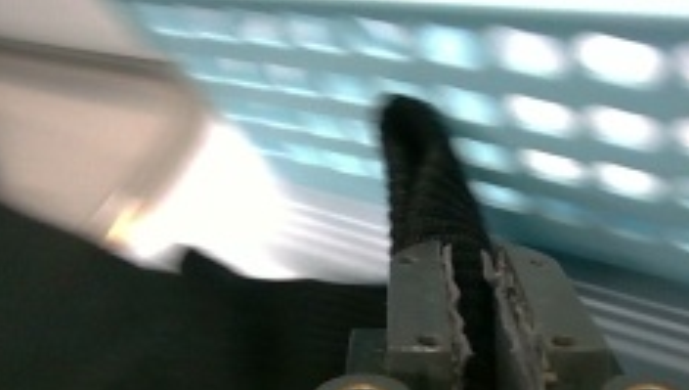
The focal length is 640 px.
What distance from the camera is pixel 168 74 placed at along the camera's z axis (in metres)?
0.268

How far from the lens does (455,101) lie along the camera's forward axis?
0.124 meters

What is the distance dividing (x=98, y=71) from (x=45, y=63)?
0.131ft

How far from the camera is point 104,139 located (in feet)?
0.854

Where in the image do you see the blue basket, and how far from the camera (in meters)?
(672, 65), 0.089 meters

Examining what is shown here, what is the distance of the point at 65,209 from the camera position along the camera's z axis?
0.242 meters

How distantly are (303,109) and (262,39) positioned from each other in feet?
0.076

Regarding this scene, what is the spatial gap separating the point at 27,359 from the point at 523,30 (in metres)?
0.175

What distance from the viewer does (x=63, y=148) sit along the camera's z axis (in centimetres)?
26.8

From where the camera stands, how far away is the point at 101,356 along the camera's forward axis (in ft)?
0.620

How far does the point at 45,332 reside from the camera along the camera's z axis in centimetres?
20.3

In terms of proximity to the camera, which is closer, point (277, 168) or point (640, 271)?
point (640, 271)

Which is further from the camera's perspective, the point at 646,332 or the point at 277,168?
the point at 277,168

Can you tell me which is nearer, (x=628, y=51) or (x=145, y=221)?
(x=628, y=51)

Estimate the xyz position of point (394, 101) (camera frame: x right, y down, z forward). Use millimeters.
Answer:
(10, -17, 121)

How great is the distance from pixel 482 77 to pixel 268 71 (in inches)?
2.21

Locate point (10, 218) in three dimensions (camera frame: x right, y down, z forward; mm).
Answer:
(-121, 9, 245)

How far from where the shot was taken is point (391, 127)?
0.124 meters
